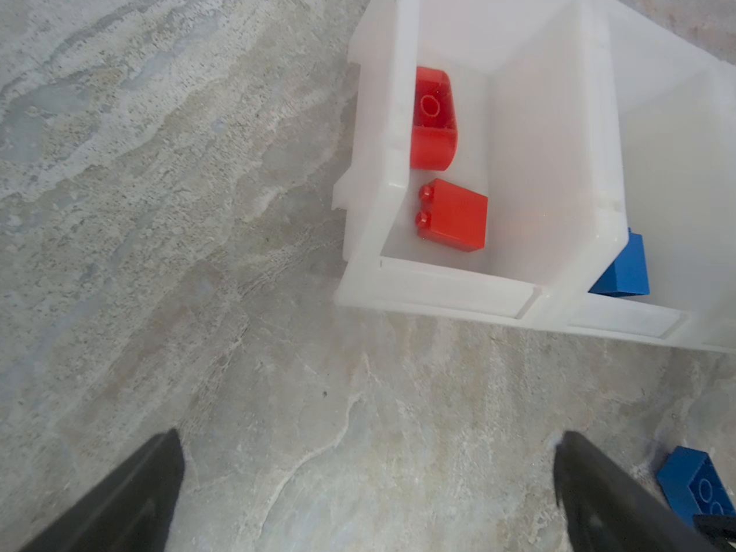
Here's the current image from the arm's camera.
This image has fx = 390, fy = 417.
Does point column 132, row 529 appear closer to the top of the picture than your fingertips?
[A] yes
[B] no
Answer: B
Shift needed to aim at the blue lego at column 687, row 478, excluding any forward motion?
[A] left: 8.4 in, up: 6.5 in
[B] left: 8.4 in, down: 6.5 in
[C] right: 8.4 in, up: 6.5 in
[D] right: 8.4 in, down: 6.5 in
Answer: D
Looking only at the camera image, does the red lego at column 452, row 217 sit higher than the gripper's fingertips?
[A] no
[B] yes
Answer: B
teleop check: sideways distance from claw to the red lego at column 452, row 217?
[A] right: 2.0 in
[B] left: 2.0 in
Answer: A
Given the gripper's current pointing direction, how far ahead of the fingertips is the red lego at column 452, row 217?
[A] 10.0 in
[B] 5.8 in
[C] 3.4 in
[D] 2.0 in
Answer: B
